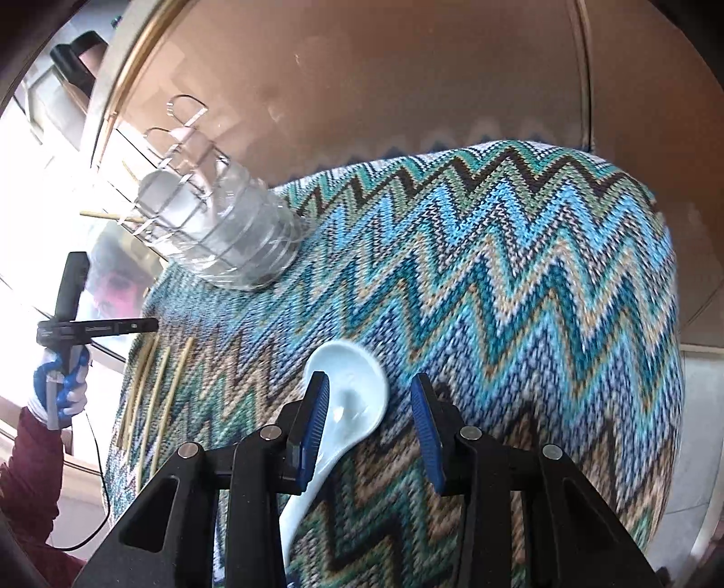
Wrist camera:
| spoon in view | yes |
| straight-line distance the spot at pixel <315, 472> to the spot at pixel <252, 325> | 12.9 cm |
